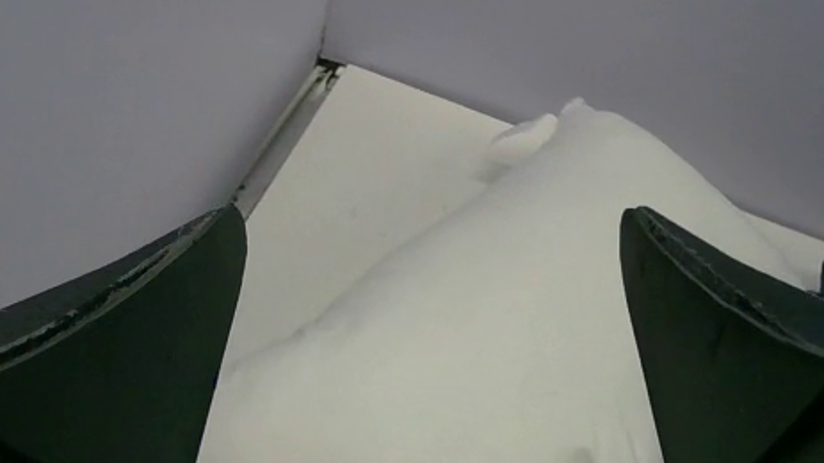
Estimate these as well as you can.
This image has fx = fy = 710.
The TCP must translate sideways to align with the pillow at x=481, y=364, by 2 centimetres right.
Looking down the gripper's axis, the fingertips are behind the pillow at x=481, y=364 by 10 centimetres.
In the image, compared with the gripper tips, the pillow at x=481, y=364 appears lower.
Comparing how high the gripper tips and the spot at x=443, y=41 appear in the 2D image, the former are lower.
